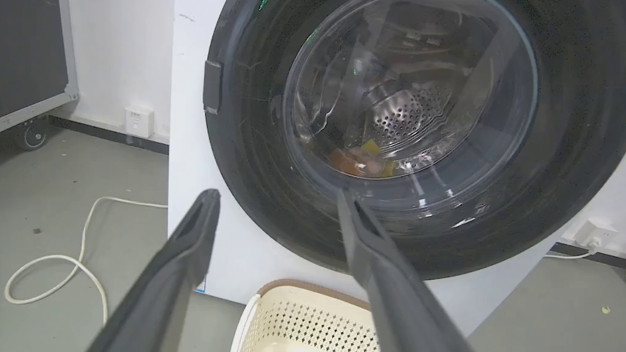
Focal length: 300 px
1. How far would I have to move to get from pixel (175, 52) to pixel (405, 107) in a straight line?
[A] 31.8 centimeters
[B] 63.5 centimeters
[A] 31.8 centimeters
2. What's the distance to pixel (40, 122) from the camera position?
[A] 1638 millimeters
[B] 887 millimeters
[B] 887 millimeters
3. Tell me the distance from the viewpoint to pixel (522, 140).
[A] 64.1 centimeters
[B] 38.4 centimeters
[B] 38.4 centimeters
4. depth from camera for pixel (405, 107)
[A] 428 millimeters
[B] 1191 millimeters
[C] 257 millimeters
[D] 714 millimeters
[A] 428 millimeters
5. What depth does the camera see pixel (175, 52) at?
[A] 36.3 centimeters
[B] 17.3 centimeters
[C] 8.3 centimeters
[A] 36.3 centimeters
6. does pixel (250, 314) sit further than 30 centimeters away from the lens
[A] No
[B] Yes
[B] Yes
